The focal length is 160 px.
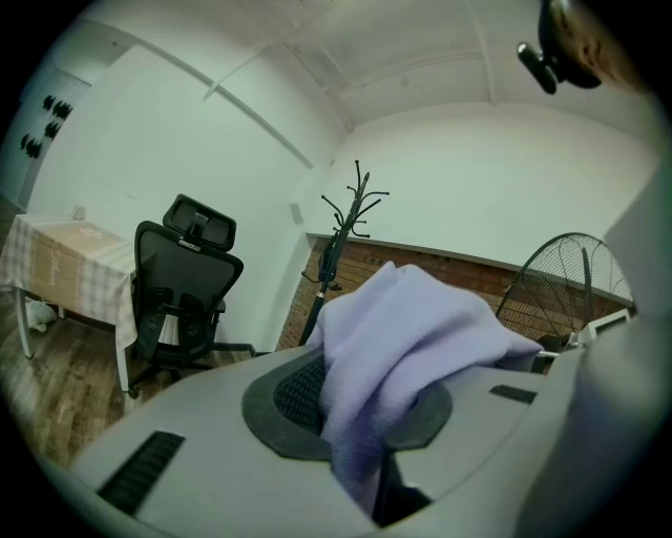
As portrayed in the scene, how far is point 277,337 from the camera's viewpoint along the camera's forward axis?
1532 mm

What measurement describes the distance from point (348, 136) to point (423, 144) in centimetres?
116.2

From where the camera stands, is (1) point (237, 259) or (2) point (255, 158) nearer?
(1) point (237, 259)

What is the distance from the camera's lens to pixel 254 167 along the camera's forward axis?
1.155m

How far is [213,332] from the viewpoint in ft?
2.750

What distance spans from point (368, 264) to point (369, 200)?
515mm

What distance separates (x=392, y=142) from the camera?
1.262 meters

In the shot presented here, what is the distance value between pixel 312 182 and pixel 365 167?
23.09 inches

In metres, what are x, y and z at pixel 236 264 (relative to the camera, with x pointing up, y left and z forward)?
(0.015, 0.478, 0.676)

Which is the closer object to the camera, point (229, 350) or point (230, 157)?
point (230, 157)

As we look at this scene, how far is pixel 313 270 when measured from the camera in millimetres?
1530

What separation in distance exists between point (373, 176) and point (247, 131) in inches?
46.19

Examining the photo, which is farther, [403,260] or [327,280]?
[403,260]

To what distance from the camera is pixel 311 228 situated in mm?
1521

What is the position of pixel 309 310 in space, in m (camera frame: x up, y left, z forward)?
(-0.393, 0.260, 1.398)

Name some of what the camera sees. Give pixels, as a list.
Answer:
- cloth [404,357]

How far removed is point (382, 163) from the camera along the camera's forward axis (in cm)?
124.6

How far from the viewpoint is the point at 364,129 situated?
161.2cm
